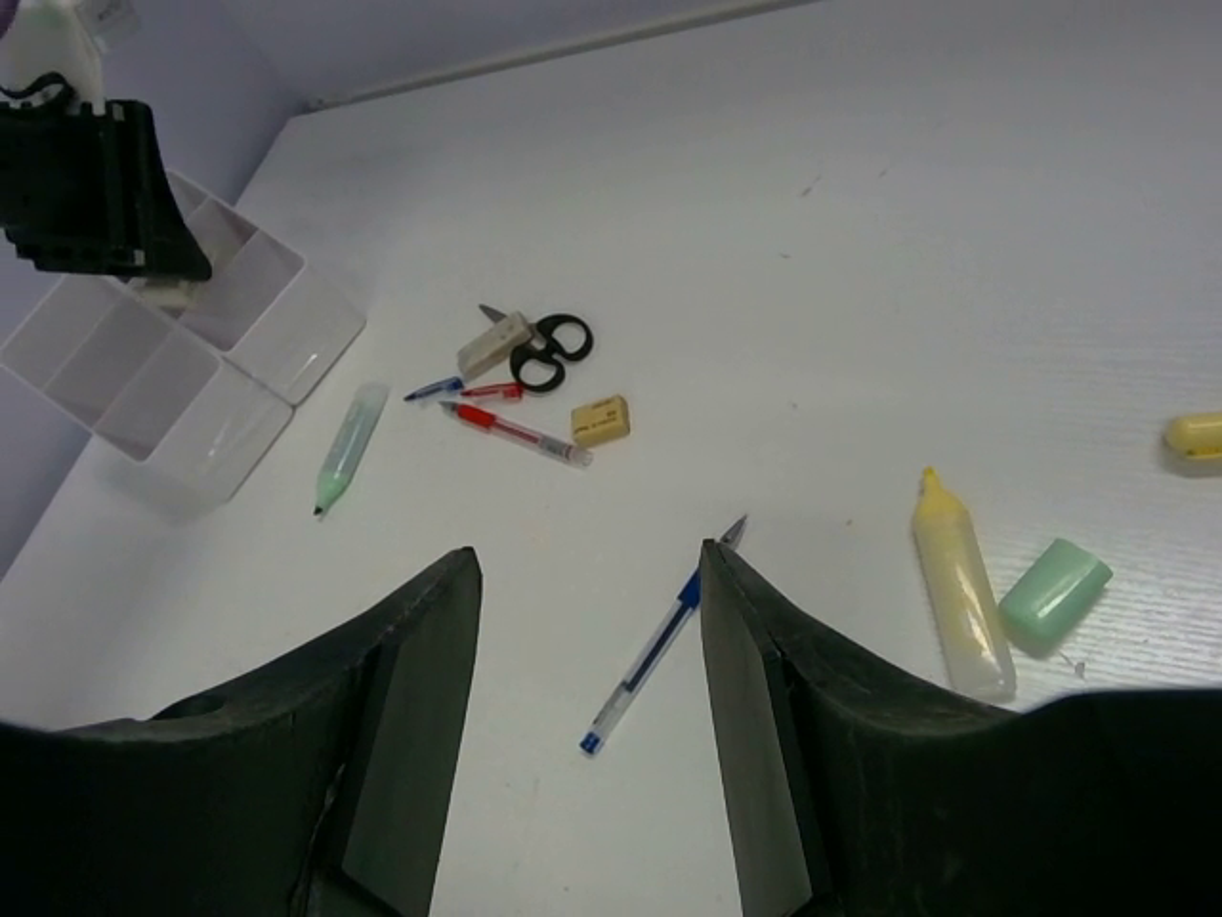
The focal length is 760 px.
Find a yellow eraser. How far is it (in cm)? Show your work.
Position in the image: (600, 421)
Edge pixels: (573, 430), (626, 414)
Apparent size = sqrt((626 - 573)^2 + (430 - 414)^2) = 55 px
Actual size ≈ 3.3 cm
Depth = focal length * actual size / apparent size = 760 * 3.3 / 55 = 45.6 cm
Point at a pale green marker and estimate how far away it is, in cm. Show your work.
Position in the image: (350, 444)
Edge pixels: (317, 517), (379, 382)
Apparent size = sqrt((379 - 317)^2 + (517 - 382)^2) = 149 px
Actual size ≈ 10.8 cm
Depth = focal length * actual size / apparent size = 760 * 10.8 / 149 = 55.1 cm
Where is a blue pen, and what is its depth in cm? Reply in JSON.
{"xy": [684, 606], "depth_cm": 37.2}
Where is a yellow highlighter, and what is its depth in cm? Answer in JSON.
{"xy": [974, 644], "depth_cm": 30.1}
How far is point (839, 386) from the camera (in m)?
0.395
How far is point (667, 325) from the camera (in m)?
0.466
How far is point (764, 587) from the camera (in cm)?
11.6
